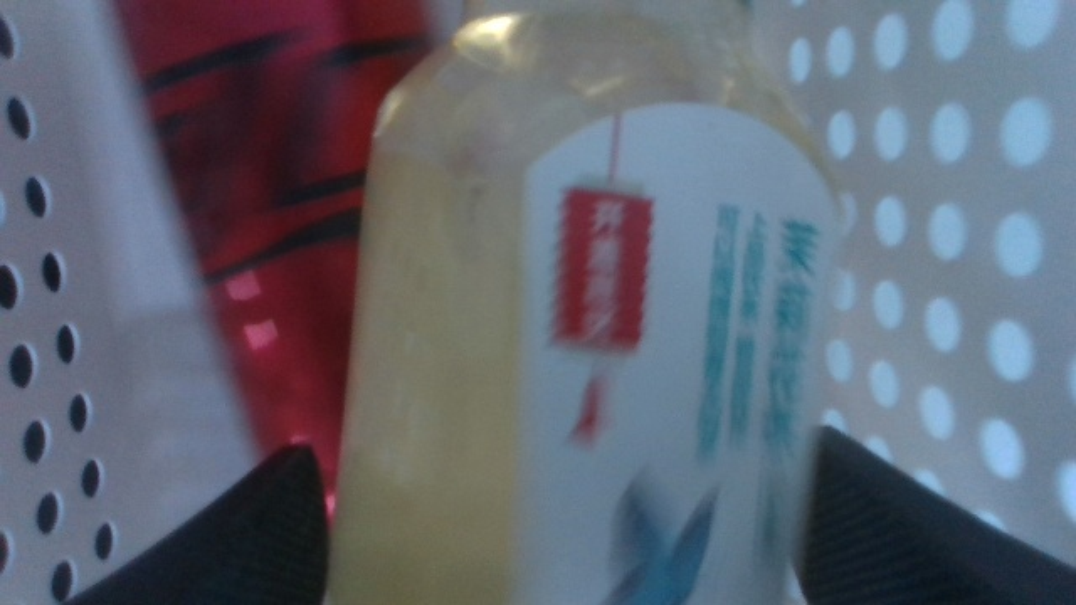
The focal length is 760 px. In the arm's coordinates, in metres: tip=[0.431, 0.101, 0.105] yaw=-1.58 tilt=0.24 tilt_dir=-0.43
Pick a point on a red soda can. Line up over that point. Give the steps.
Red soda can: pixel (269, 185)
Where the gripper would land: (563, 499)
Error right in the picture ≈ -0.057 m
Error up in the picture ≈ 0.050 m
Picture right, in the arm's axes = (cos(yaw), sin(yaw)) = (cos(-1.58), sin(-1.58)) = (-0.009, -1.000)
Picture up, in the arm's axes = (-sin(yaw), cos(yaw)) = (1.000, -0.009)
Move = error right × picture right + error up × picture up = -0.057 × (-0.009, -1.000) + 0.050 × (1.000, -0.009) = (0.051, 0.057) m
Target = tip + move = (0.431, 0.101) + (0.051, 0.057) = (0.482, 0.158) m
Distance to move = √(0.051² + 0.057²) = 0.076 m
Lined up before the move (within 0.02 m)? 0.076 ≥ 0.02, so no
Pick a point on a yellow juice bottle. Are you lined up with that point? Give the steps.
Yellow juice bottle: pixel (572, 336)
Where the gripper would land: (563, 499)
Error right in the picture ≈ -0.002 m
Error up in the picture ≈ 0.031 m
Picture right, in the arm's axes = (cos(yaw), sin(yaw)) = (cos(-1.58), sin(-1.58)) = (-0.009, -1.000)
Picture up, in the arm's axes = (-sin(yaw), cos(yaw)) = (1.000, -0.009)
Move = error right × picture right + error up × picture up = -0.002 × (-0.009, -1.000) + 0.031 × (1.000, -0.009) = (0.031, 0.002) m
Target = tip + move = (0.431, 0.101) + (0.031, 0.002) = (0.462, 0.103) m
Distance to move = √(0.031² + 0.002²) = 0.031 m
Lined up (within 0.02 m)? 0.031 ≥ 0.02, so no
